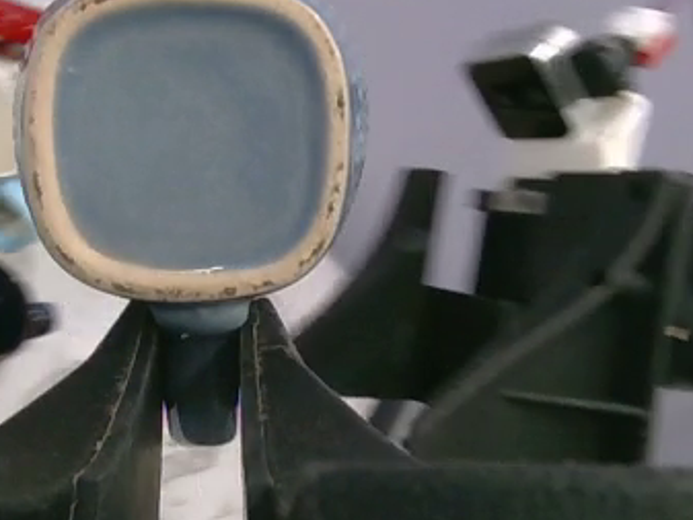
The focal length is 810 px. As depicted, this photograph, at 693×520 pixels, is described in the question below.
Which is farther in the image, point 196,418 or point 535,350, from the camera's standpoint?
point 535,350

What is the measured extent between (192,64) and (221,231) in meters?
0.022

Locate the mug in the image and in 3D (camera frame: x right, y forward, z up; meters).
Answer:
(190,132), at (-0.020, 0.101, 0.016)

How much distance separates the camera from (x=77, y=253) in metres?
0.102

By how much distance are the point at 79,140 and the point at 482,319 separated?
25.2 cm

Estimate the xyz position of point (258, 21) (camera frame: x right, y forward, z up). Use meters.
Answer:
(-0.011, 0.098, 0.030)

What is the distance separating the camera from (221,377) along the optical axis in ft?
0.415

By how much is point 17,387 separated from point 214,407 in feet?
1.418

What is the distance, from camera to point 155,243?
104mm

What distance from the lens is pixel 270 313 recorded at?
0.429 ft

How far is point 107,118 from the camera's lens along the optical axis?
9.8 cm

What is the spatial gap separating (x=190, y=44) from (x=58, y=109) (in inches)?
0.73

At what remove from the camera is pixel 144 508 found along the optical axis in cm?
10.2

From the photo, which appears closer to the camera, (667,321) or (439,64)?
(667,321)

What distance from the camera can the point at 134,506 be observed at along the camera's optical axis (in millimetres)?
90

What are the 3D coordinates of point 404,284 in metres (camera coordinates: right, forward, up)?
(0.023, 0.346, -0.010)

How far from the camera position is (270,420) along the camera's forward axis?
8.8 centimetres

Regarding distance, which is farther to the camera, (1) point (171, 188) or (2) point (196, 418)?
(2) point (196, 418)
